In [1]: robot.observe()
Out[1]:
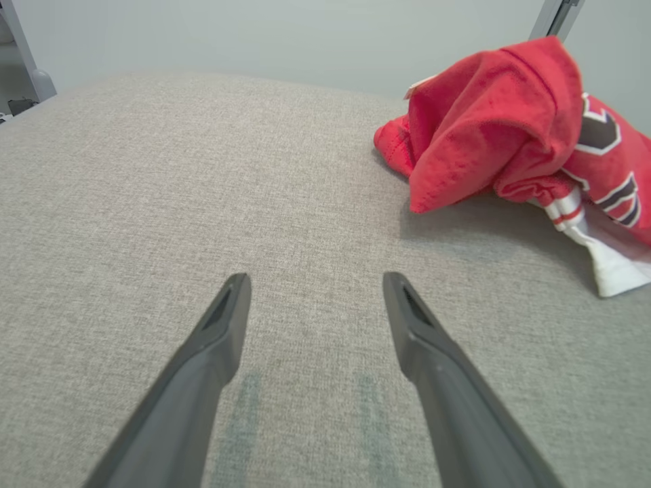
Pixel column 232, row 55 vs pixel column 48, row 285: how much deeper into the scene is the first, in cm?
50.3 cm.
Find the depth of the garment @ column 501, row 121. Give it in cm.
14.4 cm.
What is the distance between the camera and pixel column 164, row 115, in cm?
29.2 cm.
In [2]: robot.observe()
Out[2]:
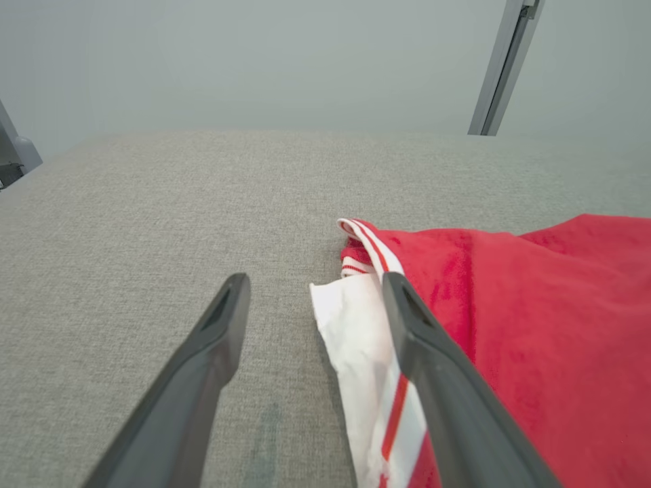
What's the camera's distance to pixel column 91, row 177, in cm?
31.3 cm.
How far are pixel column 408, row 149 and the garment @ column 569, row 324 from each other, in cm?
26.0 cm.
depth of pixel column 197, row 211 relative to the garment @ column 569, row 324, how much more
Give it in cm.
12.2 cm.
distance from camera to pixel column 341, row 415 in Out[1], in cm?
12.8 cm.
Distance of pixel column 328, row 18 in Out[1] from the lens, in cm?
60.6 cm.
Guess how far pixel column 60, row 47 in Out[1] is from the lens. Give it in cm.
67.3 cm.
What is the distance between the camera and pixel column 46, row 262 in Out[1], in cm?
16.5 cm.
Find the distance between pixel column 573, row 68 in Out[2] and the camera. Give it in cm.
62.9 cm.
